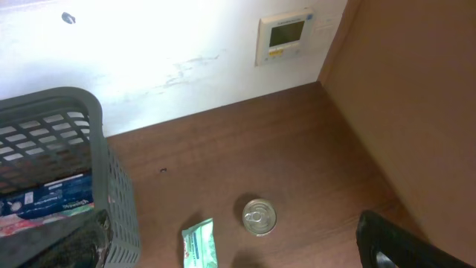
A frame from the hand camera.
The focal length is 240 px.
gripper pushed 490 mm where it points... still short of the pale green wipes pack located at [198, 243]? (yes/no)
no

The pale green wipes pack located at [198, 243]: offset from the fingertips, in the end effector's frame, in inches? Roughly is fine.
You'd move 3 in left, 13 in down and 11 in forward.

